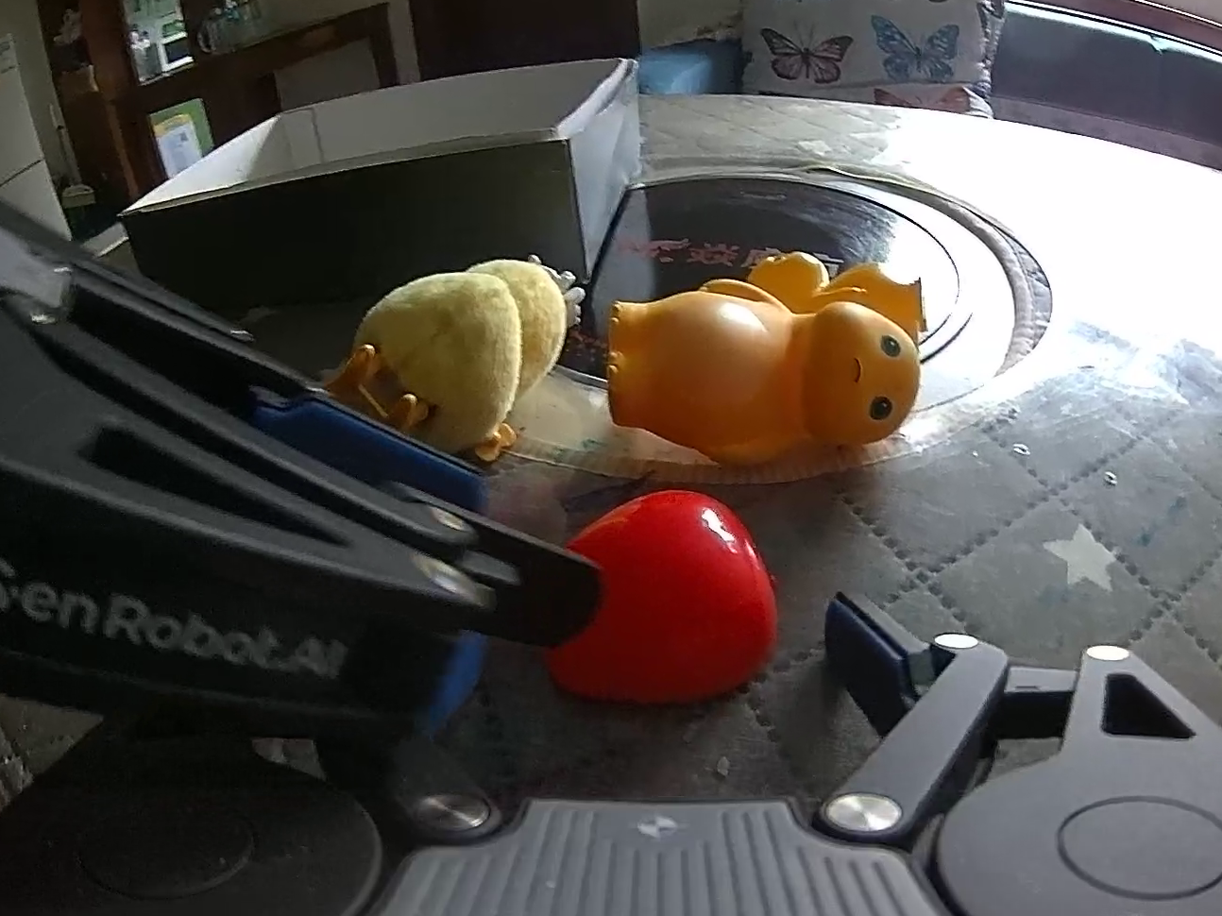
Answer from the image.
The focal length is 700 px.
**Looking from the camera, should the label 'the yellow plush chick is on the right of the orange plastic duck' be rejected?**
Yes

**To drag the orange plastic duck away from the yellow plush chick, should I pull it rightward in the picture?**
Yes

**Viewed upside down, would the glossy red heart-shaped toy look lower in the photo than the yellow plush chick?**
No

